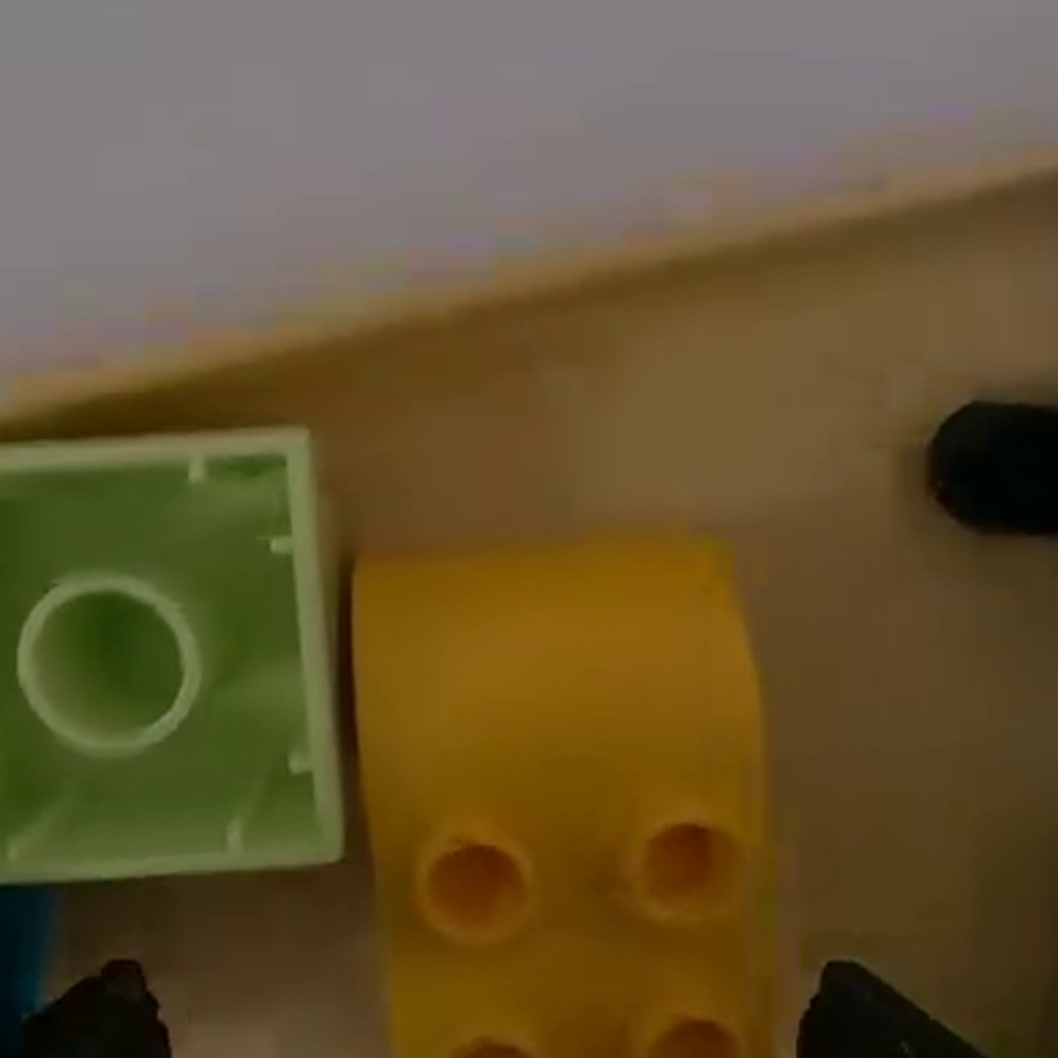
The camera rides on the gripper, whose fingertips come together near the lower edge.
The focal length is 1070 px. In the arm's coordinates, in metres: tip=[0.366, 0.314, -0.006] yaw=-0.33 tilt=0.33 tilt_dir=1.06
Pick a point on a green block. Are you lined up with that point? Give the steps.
Green block: pixel (102, 625)
Spot straight below the gripper: (478, 1023)
Offset right in the image ≈ -0.030 m
Offset up in the image ≈ 0.036 m
Image right, in the arm's axes = (cos(yaw), sin(yaw)) = (cos(-0.33), sin(-0.33)) = (0.946, -0.324)
Image up, in the arm's axes = (-sin(yaw), cos(yaw)) = (0.324, 0.946)
Move = offset right × image right + offset up × image up = -0.030 × (0.946, -0.324) + 0.036 × (0.324, 0.946) = (-0.017, 0.044) m
Goal = tip + move = (0.366, 0.314) + (-0.017, 0.044) = (0.349, 0.358) m
Length of the move = √((-0.017)² + 0.044²) = 0.047 m
Lined up (within 0.02 m)? 0.047 ≥ 0.02, so no
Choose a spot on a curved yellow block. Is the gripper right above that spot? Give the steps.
Curved yellow block: pixel (563, 764)
Spot straight below the gripper: (478, 1023)
Offset right in the image ≈ 0.006 m
Offset up in the image ≈ 0.025 m
Image right, in the arm's axes = (cos(yaw), sin(yaw)) = (cos(-0.33), sin(-0.33)) = (0.946, -0.324)
Image up, in the arm's axes = (-sin(yaw), cos(yaw)) = (0.324, 0.946)
Move = offset right × image right + offset up × image up = 0.006 × (0.946, -0.324) + 0.025 × (0.324, 0.946) = (0.014, 0.022) m
Goal = tip + move = (0.366, 0.314) + (0.014, 0.022) = (0.380, 0.336) m
Length of the move = √(0.014² + 0.022²) = 0.026 m
Lined up (within 0.02 m)? 0.026 ≥ 0.02, so no
